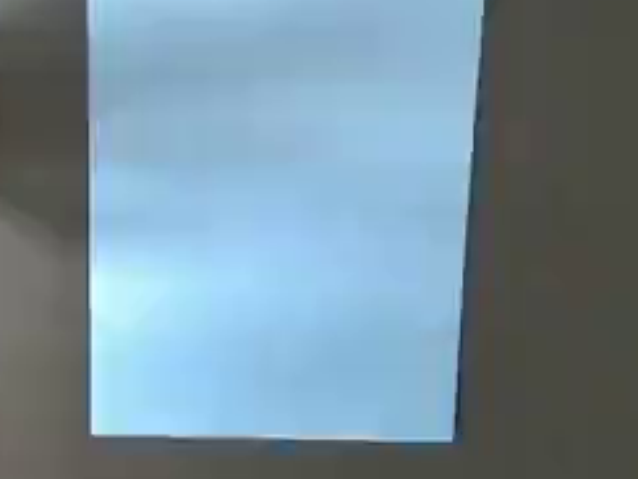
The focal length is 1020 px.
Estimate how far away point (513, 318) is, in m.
0.579
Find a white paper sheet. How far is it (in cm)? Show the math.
Location: (283, 58)
Endpoints: (93, 172), (469, 178)
Span in the image = √((469 − 93)² + (178 − 172)²) = 376 px
Physical span ≈ 20.9 cm
Depth = focal length × physical span / span in the image = 1020 × 20.9 / 376 = 56.7 cm
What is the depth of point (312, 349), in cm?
58.3
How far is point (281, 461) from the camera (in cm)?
59.7
